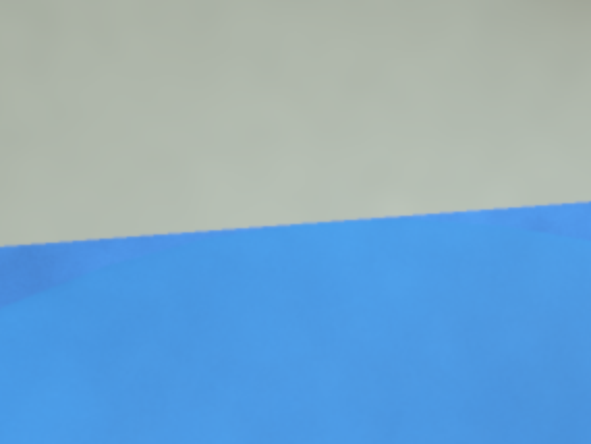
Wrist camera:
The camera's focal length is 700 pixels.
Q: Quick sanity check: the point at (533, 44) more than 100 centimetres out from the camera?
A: Yep.
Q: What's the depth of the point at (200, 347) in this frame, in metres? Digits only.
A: 0.143
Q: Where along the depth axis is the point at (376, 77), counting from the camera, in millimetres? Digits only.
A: 1733
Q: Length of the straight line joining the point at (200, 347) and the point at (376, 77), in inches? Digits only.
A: 64.8
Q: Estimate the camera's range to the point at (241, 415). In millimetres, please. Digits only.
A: 137
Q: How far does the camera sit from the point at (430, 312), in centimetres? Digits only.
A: 14.7
